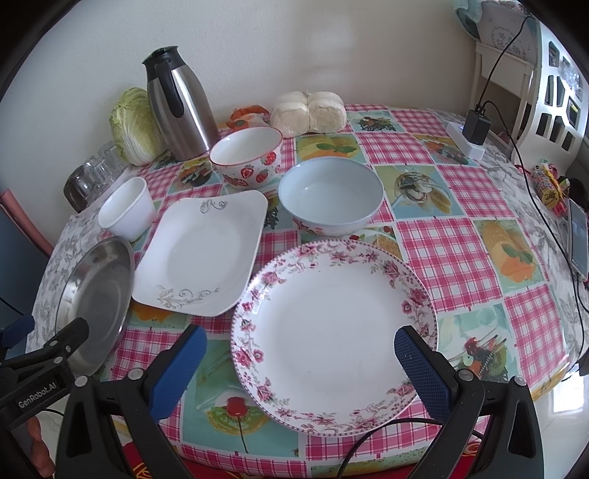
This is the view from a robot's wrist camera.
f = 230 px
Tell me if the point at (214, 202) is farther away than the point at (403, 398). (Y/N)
Y

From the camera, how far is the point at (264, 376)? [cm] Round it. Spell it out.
Eighteen centimetres

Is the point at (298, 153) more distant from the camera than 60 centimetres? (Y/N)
N

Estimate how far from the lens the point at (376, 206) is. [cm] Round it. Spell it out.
Twenty-one centimetres

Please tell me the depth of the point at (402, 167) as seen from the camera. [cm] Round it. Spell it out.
Thirty-two centimetres

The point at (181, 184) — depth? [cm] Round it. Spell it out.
Thirty-seven centimetres

